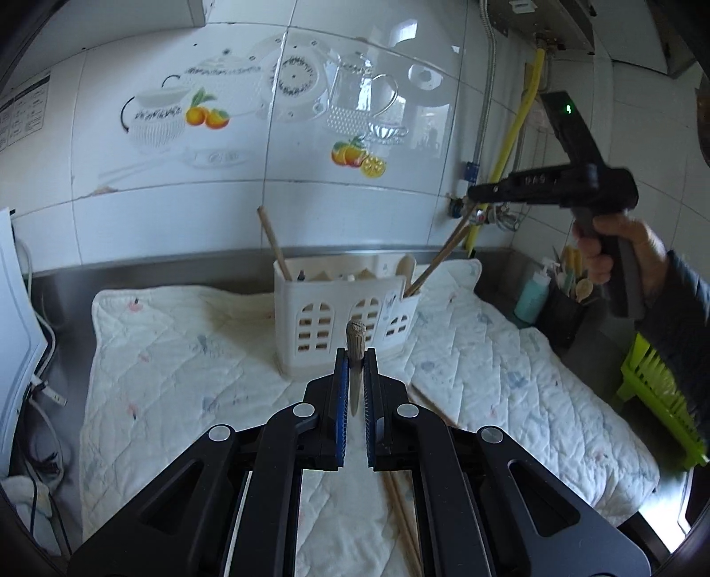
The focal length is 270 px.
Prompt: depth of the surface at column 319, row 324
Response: 12.2in

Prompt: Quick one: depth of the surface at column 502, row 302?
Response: 25.7in

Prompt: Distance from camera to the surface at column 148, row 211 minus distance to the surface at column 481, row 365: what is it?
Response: -4.2in

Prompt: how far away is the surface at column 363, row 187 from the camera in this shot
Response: 17.3in

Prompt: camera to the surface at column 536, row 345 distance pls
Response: 17.9in

